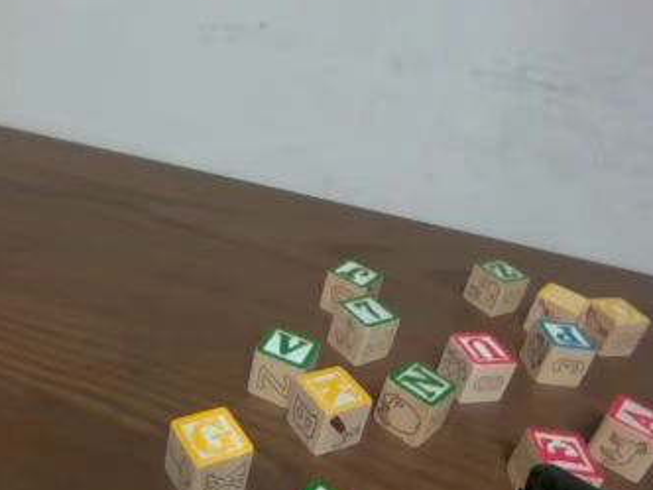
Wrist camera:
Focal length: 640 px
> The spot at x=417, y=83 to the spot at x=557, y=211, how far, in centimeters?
17.3 centimeters.
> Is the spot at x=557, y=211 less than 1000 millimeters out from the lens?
Yes.
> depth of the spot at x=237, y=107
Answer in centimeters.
60.5 centimeters.
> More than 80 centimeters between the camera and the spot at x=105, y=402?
No.
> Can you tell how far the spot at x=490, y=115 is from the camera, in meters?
0.590 meters.
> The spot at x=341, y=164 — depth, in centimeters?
61.9 centimeters.
